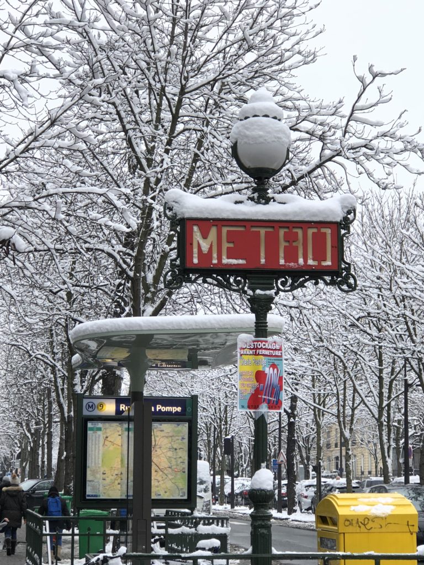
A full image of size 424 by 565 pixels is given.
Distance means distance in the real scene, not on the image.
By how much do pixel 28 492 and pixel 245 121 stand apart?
30200 mm

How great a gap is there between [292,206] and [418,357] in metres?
19.7

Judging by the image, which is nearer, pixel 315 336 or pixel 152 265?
pixel 152 265

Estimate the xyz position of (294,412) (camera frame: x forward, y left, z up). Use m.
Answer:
(40.69, -3.77, -5.94)

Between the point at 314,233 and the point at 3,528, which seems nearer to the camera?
the point at 314,233

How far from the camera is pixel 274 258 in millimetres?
7293

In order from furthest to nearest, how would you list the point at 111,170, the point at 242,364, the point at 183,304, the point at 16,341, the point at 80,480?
the point at 16,341 → the point at 183,304 → the point at 111,170 → the point at 80,480 → the point at 242,364

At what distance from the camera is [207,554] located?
6.56 metres

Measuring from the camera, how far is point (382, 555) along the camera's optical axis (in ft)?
22.8

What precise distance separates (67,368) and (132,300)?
18.5m

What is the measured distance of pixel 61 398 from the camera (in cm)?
3347

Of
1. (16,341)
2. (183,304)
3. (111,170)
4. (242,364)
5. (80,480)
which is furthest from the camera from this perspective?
(16,341)

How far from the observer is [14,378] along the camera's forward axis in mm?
44656

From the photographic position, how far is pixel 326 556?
22.2 ft

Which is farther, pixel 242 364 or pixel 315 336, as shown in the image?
pixel 315 336

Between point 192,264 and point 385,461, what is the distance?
82.4 feet

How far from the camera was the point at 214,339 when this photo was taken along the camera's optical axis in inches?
412

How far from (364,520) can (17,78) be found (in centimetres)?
692

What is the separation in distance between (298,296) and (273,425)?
46981 mm

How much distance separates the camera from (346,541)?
31.5ft

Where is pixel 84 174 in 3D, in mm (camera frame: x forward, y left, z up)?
(12141, 1741, 1478)

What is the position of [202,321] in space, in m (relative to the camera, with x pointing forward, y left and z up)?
(9.67, 0.10, -0.43)

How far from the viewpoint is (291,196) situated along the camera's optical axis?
25.0 ft
